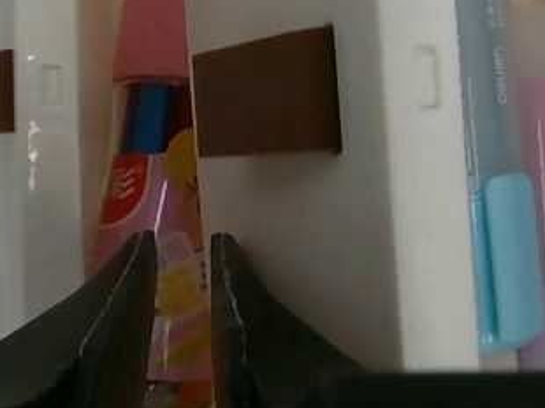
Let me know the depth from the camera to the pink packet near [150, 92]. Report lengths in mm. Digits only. 188
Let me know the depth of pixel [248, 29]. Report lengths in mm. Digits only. 129
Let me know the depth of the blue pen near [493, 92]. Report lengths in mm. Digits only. 173
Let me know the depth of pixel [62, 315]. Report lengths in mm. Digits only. 94
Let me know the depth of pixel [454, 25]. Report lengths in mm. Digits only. 98
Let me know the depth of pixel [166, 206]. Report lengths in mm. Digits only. 182
